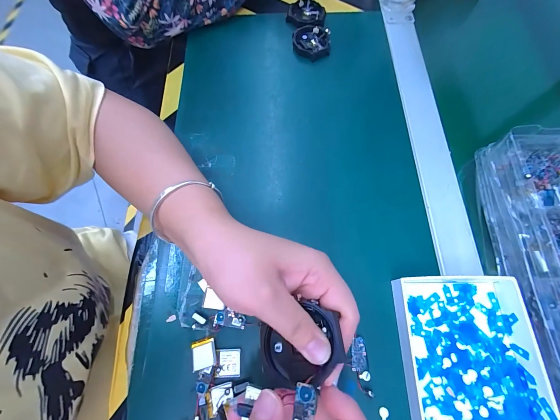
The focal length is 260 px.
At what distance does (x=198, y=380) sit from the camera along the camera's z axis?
222 mm

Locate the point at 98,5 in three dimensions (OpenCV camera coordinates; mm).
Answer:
(-220, -247, 317)

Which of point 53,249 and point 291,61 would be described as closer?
point 53,249

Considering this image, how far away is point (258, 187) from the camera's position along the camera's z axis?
289 millimetres

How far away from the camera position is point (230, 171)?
296mm

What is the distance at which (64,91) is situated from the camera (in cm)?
22.0

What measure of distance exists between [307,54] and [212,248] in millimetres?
309

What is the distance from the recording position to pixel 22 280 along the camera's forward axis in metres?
0.208

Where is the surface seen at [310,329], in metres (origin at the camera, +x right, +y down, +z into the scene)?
(0.018, 0.071, 0.155)

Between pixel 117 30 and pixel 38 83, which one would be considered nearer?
pixel 38 83

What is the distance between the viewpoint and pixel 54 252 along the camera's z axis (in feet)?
0.787

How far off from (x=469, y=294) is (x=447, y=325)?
0.122 ft

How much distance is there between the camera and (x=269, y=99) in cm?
33.2

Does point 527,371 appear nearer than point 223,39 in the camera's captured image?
Yes

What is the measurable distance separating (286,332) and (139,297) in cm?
17.0

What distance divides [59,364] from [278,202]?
240 mm

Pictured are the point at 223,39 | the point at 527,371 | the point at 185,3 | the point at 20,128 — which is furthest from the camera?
the point at 223,39

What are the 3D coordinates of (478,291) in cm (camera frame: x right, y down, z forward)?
(18.7, 7.7, 24.7)

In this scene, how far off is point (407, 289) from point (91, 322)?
12.09 inches

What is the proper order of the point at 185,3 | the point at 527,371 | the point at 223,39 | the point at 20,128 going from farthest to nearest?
the point at 223,39 > the point at 185,3 > the point at 527,371 > the point at 20,128

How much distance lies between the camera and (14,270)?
0.202 m

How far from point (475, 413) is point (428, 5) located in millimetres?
564

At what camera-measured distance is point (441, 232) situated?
0.897 feet
